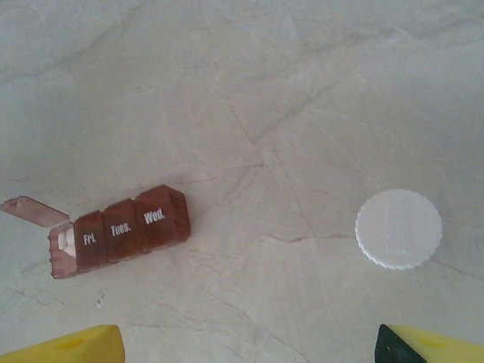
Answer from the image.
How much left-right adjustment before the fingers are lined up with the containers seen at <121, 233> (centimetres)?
The lateral offset of the containers seen at <121, 233> from the gripper fingertips is 8.5 cm to the left.

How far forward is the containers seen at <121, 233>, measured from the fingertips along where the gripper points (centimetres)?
The containers seen at <121, 233> lie ahead of the gripper tips, along the gripper axis, by 13.4 cm.

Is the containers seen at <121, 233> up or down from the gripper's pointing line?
In the gripper's own frame, pointing straight at the containers seen at <121, 233> requires the gripper to move down.

